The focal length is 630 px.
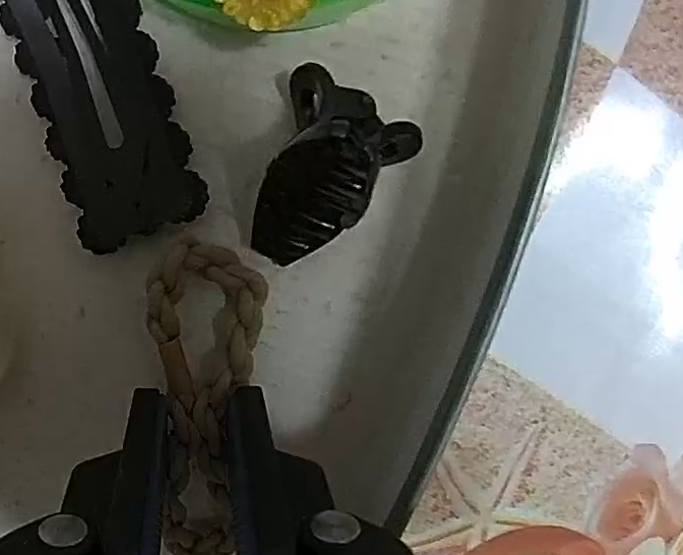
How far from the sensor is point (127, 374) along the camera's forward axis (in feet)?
0.420

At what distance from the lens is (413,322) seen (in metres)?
0.124

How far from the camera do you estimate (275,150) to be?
0.394 ft

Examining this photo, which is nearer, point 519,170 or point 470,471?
point 519,170

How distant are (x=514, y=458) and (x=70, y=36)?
13.0 centimetres

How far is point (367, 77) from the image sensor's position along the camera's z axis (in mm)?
118

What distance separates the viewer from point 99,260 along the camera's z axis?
124 mm

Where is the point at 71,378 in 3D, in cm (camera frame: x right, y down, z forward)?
(-5.9, 2.3, 12.9)

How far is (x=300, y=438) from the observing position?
5.10 inches

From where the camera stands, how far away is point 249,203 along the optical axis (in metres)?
0.122

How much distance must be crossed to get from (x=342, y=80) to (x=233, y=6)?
2.8cm

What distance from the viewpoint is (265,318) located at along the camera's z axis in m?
0.125

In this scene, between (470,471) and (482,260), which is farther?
(470,471)

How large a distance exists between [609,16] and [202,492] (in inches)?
5.30

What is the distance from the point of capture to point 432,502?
0.442ft

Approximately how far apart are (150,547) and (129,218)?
0.065 meters

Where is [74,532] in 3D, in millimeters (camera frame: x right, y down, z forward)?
(-34, 35, 73)

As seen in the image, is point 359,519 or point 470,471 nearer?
point 359,519

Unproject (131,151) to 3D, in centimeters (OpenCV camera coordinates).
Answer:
(-4.0, -2.5, 11.5)

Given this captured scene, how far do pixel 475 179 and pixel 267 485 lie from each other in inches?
2.68

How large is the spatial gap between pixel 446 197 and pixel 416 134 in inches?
0.62
